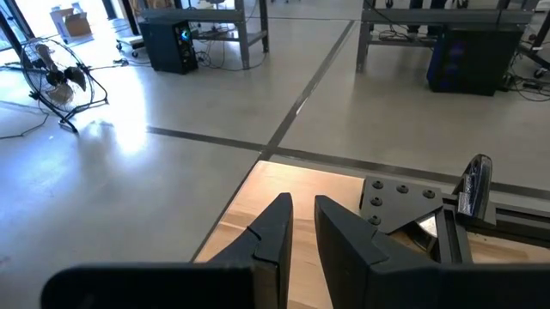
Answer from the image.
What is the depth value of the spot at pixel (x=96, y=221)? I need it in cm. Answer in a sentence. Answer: Looking through the camera, the spot at pixel (x=96, y=221) is about 107.2 centimeters away.
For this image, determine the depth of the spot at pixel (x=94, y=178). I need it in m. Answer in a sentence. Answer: The spot at pixel (x=94, y=178) lies at roughly 1.290 meters from the camera.
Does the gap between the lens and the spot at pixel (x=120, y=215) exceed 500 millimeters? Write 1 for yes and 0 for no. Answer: 1
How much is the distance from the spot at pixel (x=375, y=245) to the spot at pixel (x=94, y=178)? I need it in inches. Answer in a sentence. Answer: In the real scene, the spot at pixel (x=375, y=245) and the spot at pixel (x=94, y=178) are separated by 59.4 inches, point to point.
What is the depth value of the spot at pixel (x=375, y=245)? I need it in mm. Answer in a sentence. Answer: The spot at pixel (x=375, y=245) appears at a camera distance of 65 millimeters.
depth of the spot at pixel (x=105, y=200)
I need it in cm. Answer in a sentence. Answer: Measured from the camera, the spot at pixel (x=105, y=200) is 116.6 centimeters away.
